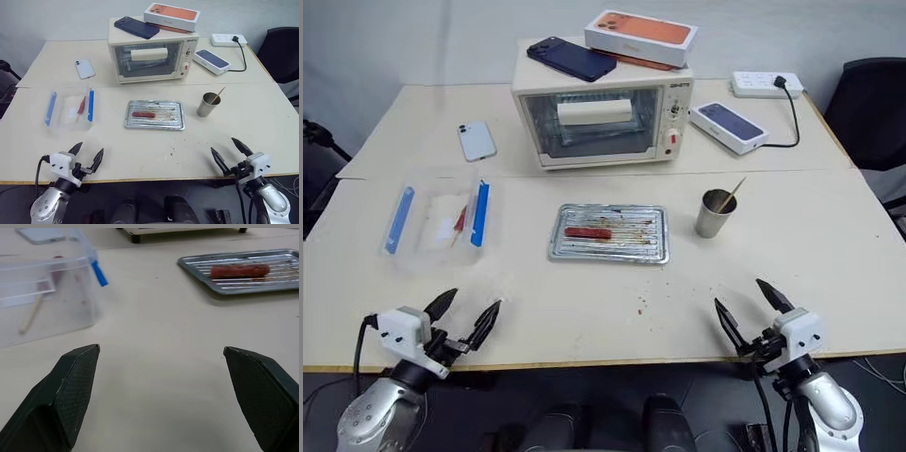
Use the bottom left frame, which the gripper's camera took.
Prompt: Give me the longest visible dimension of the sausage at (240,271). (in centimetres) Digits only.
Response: 8.2

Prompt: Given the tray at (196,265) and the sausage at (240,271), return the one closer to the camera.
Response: sausage

